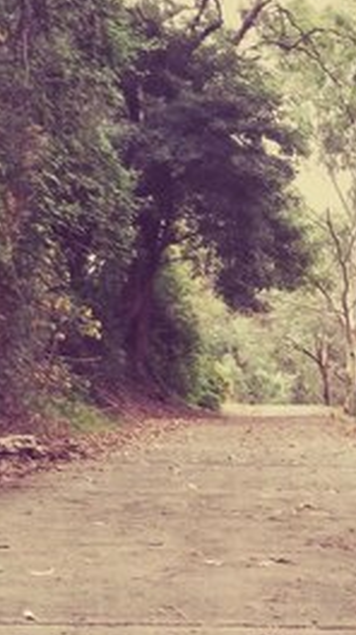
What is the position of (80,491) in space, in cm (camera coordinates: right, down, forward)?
(-72, 129, 758)

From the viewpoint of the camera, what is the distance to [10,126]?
34.2 ft

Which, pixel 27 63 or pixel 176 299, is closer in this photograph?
pixel 27 63

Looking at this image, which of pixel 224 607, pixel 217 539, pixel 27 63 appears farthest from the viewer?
pixel 27 63

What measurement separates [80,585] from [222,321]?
149 feet

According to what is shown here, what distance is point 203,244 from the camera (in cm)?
2502

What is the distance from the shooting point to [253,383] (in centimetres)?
5343

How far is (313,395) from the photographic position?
193 ft

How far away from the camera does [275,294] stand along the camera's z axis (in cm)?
4654

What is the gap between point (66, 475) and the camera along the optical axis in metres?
8.70

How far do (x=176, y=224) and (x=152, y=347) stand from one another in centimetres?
326

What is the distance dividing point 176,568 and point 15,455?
16.0ft

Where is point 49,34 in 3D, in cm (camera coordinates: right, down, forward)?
(-132, -287, 1111)

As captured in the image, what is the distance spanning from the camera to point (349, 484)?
8.50 meters

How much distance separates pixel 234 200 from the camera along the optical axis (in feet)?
76.9

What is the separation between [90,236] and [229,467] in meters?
8.38

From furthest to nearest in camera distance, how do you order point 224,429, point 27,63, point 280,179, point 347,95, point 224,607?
point 347,95
point 280,179
point 224,429
point 27,63
point 224,607

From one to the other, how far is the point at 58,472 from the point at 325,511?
2889 millimetres

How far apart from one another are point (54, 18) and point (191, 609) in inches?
323

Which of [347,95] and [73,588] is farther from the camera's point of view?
[347,95]

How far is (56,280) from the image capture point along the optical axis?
1288 centimetres

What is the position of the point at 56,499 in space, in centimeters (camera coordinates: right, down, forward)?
(-85, 126, 710)

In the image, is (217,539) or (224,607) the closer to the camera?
(224,607)
